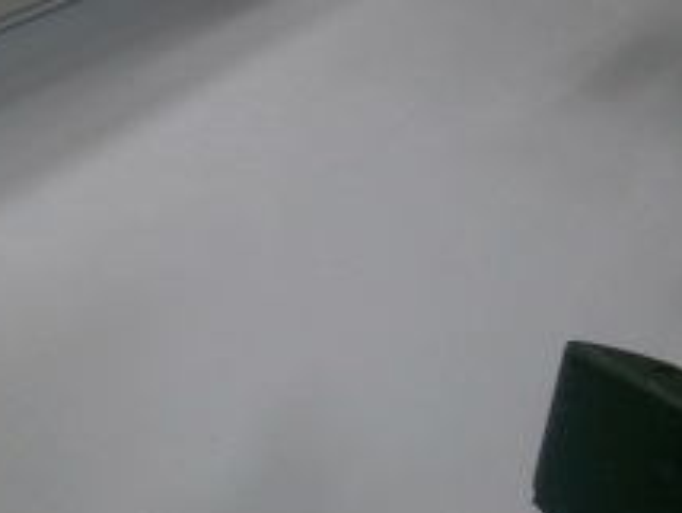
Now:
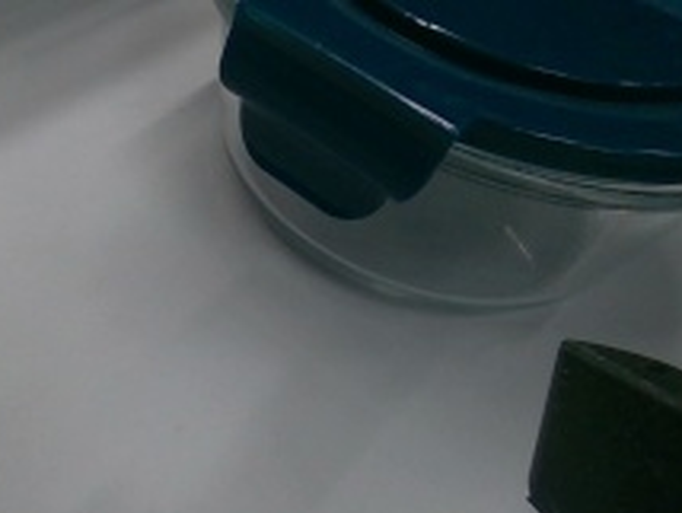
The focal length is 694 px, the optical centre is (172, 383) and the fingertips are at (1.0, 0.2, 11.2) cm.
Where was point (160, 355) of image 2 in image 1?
[196, 370]
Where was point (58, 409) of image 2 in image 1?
[99, 423]
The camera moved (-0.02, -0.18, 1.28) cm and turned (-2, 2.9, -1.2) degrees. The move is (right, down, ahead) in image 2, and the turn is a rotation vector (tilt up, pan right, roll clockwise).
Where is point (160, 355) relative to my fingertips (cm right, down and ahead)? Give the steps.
In image 1: (196, 370)
Lens distortion: small
With the camera's turn undone = (196, 370) rotated by (2, -2.9, 1.2) degrees = (161, 346)
Parallax in y = 346 - 355 = -9 px, too small to triangulate
Estimated depth ~ 16.7 cm
Right of the camera = (x - centre x) * depth / focal length = (160 - 172) * 16.7 / 694 = -0.3 cm
Down from the camera = (y - centre y) * depth / focal length = (355 - 383) * 16.7 / 694 = -0.7 cm
From the fingertips = (right, down, depth) - fingertips = (-0.3, -0.7, 16.7) - (1.0, 0.2, 11.2) = (-1.3, -0.9, 5.5) cm
Would closing now pinch that exact spot? no
